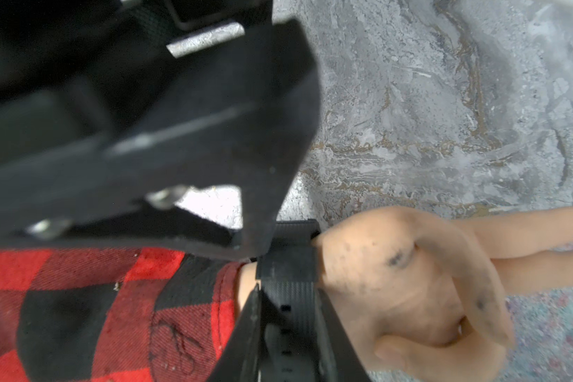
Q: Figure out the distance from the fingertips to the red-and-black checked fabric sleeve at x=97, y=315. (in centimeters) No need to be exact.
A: 12 cm
